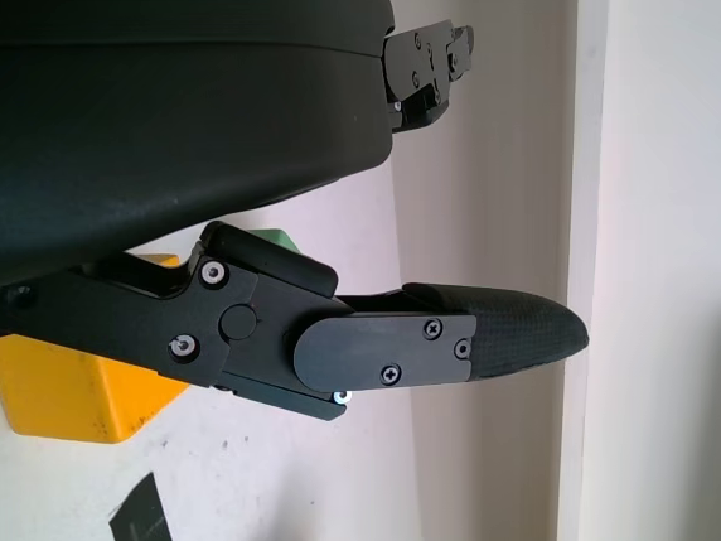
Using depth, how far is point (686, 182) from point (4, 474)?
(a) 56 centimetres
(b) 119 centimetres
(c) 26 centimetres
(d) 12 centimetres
(a) 56 centimetres
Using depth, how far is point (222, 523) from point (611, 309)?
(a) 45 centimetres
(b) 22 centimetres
(a) 45 centimetres
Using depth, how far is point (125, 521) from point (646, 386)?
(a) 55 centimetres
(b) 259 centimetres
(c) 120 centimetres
(a) 55 centimetres
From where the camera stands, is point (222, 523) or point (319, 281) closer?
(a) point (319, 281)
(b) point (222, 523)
(a) point (319, 281)
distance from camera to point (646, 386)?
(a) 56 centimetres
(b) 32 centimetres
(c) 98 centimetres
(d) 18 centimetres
(a) 56 centimetres
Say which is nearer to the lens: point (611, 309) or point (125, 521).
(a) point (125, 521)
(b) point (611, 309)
(a) point (125, 521)
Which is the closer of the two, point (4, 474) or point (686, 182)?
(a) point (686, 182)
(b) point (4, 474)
(b) point (4, 474)
